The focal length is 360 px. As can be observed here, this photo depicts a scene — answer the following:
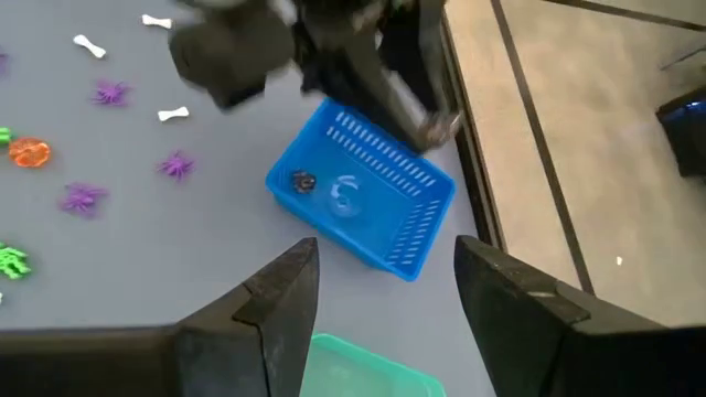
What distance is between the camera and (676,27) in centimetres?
275.6

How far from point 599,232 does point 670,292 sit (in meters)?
0.503

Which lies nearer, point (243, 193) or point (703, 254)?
point (243, 193)

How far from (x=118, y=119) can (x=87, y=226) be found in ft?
0.318

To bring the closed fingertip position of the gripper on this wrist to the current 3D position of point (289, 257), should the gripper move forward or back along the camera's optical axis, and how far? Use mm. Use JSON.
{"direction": "back", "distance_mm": 20}

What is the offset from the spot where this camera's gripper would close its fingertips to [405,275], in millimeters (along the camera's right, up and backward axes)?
(35, -46, -194)

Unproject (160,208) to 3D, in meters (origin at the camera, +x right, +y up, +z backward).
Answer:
(-0.163, -0.008, -0.302)

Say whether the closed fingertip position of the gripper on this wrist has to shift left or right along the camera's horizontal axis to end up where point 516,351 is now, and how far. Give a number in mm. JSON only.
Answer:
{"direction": "right", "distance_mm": 23}

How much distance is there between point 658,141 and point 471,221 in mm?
2508

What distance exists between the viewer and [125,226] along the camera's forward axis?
0.289m

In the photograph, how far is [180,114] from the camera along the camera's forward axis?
1.076 ft

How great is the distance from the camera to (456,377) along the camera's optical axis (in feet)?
1.155

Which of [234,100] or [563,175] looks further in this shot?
[563,175]

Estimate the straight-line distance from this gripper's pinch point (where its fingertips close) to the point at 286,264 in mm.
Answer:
36

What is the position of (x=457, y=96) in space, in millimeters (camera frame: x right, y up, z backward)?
(130, 127, -440)

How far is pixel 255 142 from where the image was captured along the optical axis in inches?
13.79

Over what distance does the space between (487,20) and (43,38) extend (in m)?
2.080

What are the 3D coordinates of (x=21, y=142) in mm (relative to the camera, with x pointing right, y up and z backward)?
(-259, 44, -277)

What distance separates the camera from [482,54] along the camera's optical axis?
1.829 meters

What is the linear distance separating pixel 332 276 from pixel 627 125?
248.0cm

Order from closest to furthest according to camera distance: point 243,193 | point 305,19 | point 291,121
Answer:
1. point 305,19
2. point 243,193
3. point 291,121

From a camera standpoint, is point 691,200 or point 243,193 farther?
point 691,200

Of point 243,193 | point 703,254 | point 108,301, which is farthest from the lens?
point 703,254

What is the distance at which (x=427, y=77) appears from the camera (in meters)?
0.205

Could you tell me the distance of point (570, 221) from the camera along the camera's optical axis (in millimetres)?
1695

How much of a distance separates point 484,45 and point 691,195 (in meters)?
1.569

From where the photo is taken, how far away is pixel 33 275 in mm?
259
